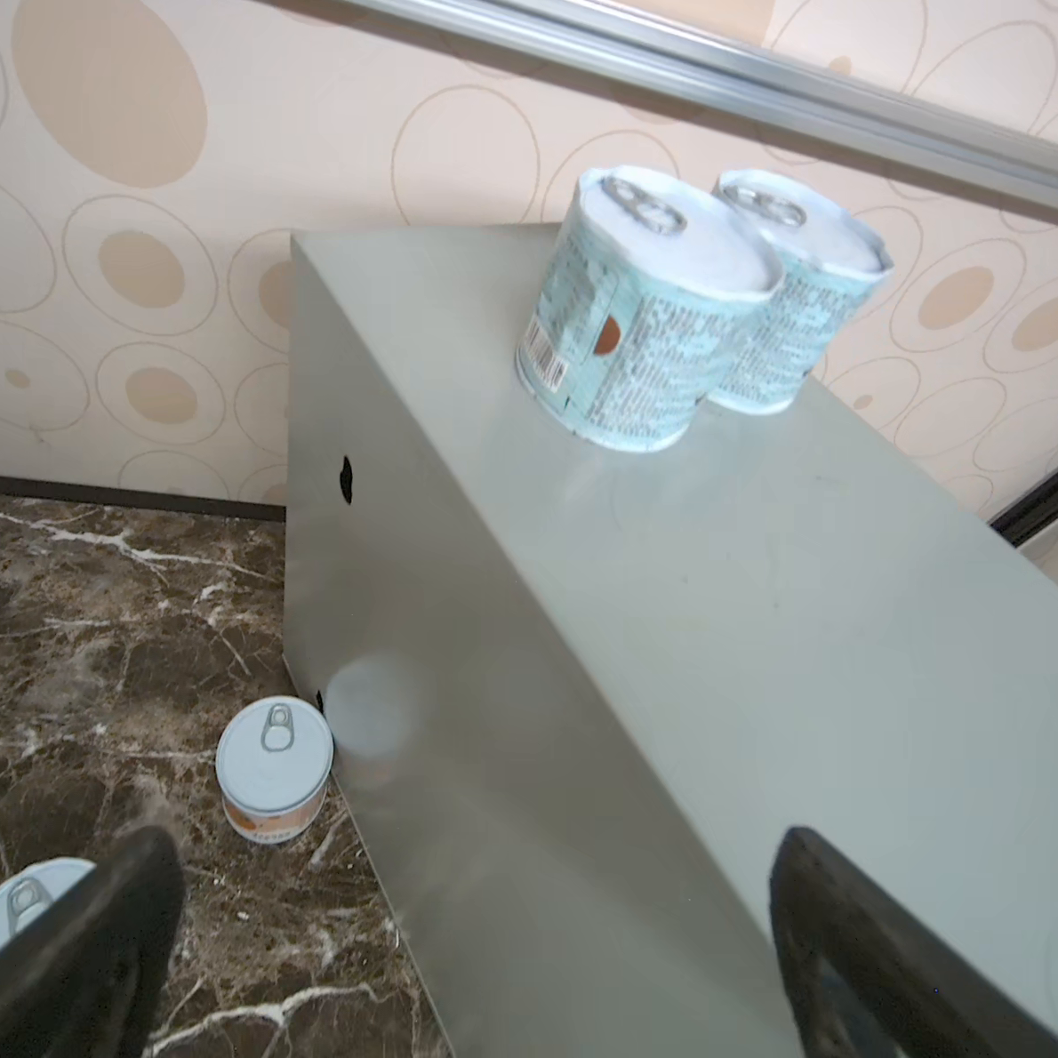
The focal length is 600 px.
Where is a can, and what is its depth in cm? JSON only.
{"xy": [661, 274], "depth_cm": 17.5}
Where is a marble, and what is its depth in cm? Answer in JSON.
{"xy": [75, 645], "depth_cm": 47.7}
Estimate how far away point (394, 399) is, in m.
0.21
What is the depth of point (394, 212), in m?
0.44
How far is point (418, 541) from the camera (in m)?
0.22
